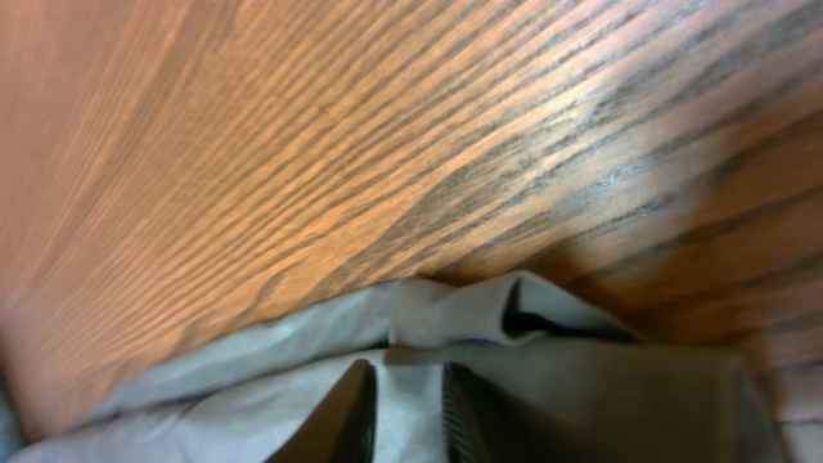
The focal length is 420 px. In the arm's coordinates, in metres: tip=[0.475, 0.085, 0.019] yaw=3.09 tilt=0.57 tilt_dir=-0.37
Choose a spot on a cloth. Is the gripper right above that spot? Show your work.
Cloth: at (626, 400)
Where the gripper would land: (445, 345)
Offset right in the picture ≈ 0.044 m
Offset up in the picture ≈ 0.000 m
Picture right, in the arm's axes = (cos(yaw), sin(yaw)) = (cos(3.09), sin(3.09)) = (-0.999, 0.052)
Picture up, in the arm's axes = (-sin(yaw), cos(yaw)) = (-0.052, -0.999)
Move = offset right * picture right + offset up * picture up = 0.044 * (-0.999, 0.052) + 0.000 * (-0.052, -0.999) = (-0.044, 0.002) m
Target = tip + move = (0.475, 0.085) + (-0.044, 0.002) = (0.431, 0.087) m
Distance to move = sqrt((-0.044)^2 + 0.002^2) = 0.044 m
Lined up (within 0.02 m)? 0.044 >= 0.02, so no
